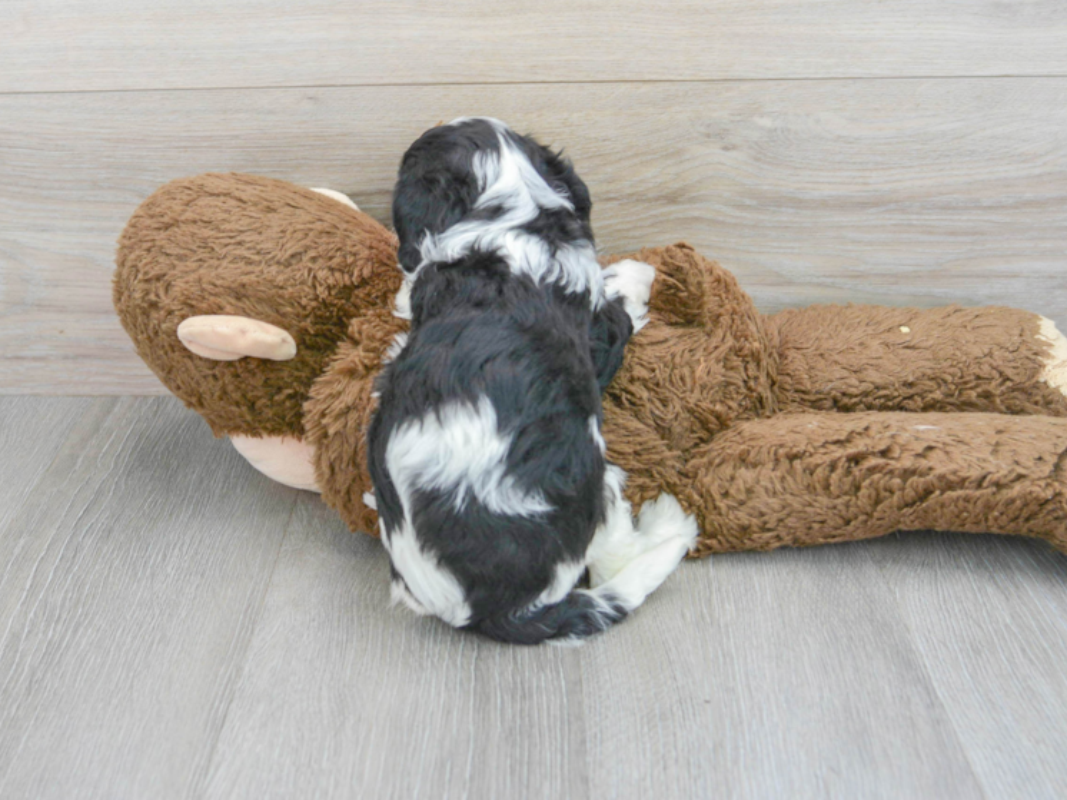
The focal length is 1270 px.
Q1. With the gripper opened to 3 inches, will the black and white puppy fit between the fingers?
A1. No.

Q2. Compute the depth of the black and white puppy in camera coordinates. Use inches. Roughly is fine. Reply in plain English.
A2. Maybe 24 inches.

